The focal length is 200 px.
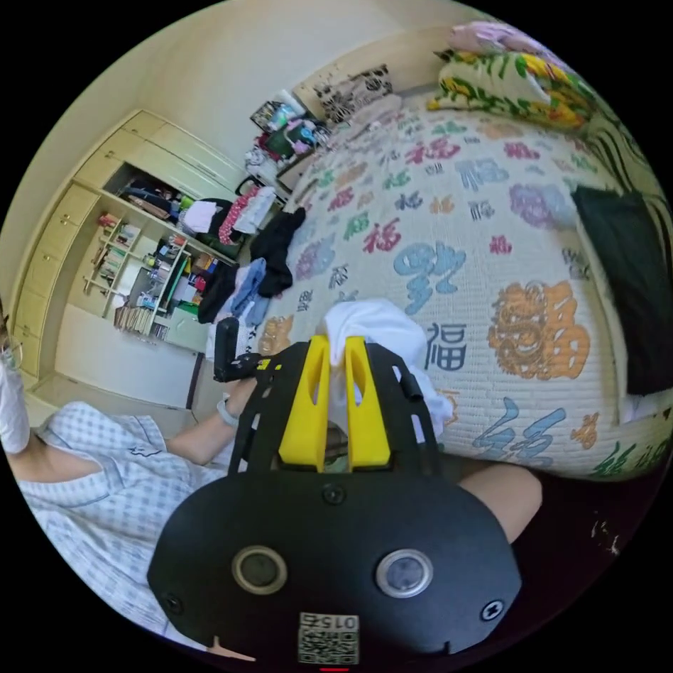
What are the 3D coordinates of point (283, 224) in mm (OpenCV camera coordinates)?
(-243, -516, 823)

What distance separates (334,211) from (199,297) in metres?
2.523

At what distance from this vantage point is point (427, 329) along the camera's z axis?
364mm

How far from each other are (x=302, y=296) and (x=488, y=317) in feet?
1.745

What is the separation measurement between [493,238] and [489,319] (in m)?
0.185

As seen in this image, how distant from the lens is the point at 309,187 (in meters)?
1.021

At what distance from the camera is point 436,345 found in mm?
344

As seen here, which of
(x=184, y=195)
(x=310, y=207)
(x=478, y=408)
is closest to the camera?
(x=478, y=408)

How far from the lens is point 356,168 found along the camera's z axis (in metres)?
0.770

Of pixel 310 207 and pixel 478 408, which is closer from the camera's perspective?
pixel 478 408

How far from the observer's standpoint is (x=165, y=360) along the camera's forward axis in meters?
2.274

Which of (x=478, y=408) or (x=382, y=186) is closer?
(x=478, y=408)

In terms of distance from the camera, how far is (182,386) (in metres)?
2.572

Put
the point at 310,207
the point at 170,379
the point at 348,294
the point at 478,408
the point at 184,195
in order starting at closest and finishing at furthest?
the point at 478,408 < the point at 348,294 < the point at 310,207 < the point at 184,195 < the point at 170,379

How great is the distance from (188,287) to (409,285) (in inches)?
113.83

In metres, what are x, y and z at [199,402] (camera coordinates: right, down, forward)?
(-2.084, 0.999, 2.509)

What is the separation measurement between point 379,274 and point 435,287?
0.149 m

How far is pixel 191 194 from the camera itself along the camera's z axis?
1759mm

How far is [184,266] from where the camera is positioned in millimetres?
1970

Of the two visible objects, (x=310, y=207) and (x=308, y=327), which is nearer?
(x=308, y=327)

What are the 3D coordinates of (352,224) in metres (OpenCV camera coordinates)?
(0.054, -0.376, 0.613)

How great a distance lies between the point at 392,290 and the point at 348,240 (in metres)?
0.275

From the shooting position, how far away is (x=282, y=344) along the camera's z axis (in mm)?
633
